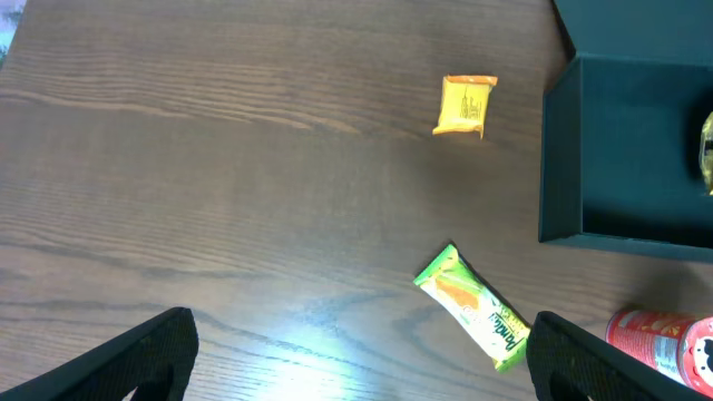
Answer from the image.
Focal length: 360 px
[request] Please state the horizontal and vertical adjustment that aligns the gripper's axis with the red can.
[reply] 255 mm right, 162 mm down
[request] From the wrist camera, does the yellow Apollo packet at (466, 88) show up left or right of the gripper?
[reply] right
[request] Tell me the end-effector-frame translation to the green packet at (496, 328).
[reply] 138 mm right, 202 mm down, 199 mm forward
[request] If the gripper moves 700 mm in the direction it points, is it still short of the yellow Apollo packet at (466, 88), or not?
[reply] no
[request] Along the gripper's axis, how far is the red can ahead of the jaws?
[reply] ~146 mm
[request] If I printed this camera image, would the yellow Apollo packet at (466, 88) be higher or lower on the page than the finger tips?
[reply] higher
